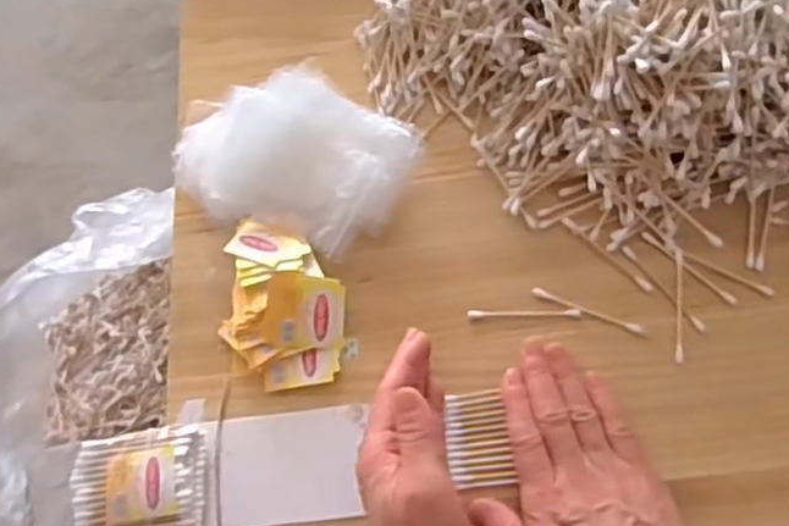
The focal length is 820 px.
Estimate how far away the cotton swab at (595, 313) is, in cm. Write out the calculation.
Opposite edges: (531, 293), (646, 335)
Physical size: about 7.5 cm
Size in the image = sqrt((646 - 531)^2 + (335 - 293)^2) = 122 px
Distance from the camera = focal length * physical size / size in the image = 820 * 7.5 / 122 = 50.4 cm
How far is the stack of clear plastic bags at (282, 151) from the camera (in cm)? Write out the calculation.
Opposite edges: (191, 124), (388, 222)
Physical size: about 14.6 cm
Size in the image = sqrt((388 - 191)^2 + (222 - 124)^2) = 220 px
Distance from the camera = focal length * physical size / size in the image = 820 * 14.6 / 220 = 54.4 cm
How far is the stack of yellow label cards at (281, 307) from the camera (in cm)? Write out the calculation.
Opposite edges: (275, 226), (275, 392)
Physical size: about 10.2 cm
Size in the image = 392 - 226 = 166 px
Distance from the camera = focal length * physical size / size in the image = 820 * 10.2 / 166 = 50.4 cm
